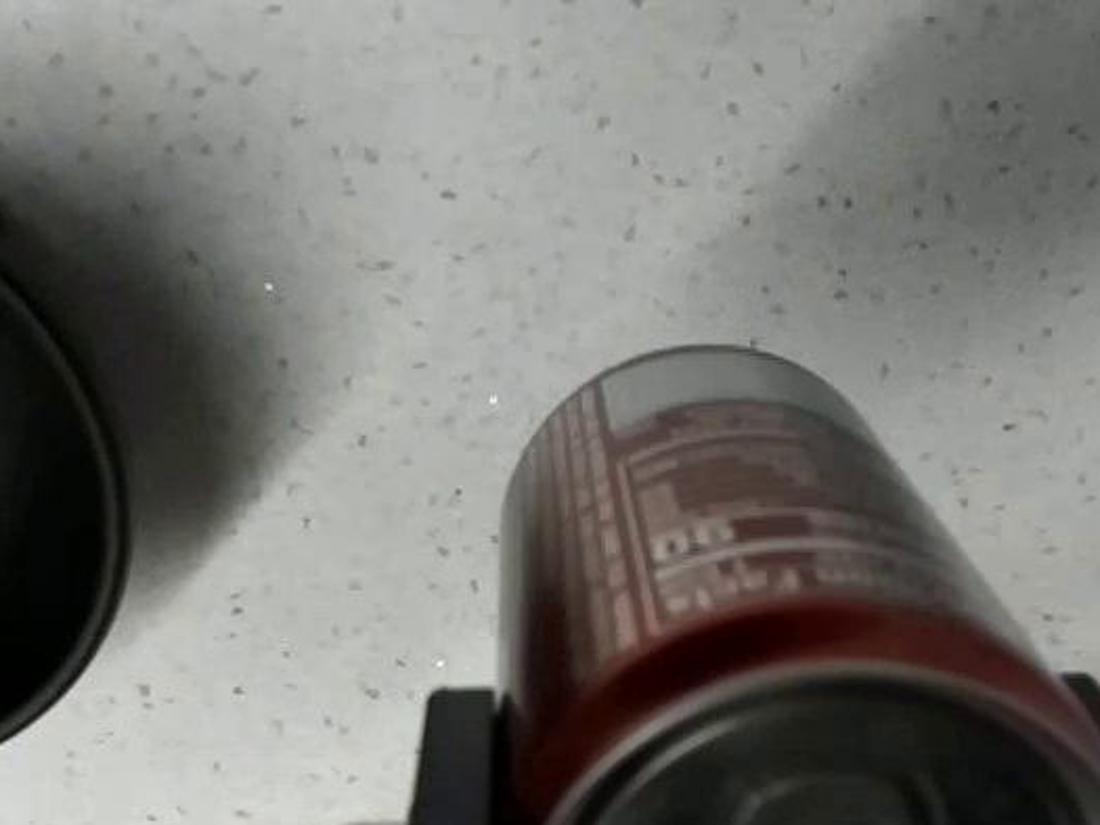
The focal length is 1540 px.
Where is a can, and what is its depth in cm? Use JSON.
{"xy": [805, 759], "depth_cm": 13.4}
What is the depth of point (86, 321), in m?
0.305
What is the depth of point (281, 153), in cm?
28.9
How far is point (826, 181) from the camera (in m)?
0.296
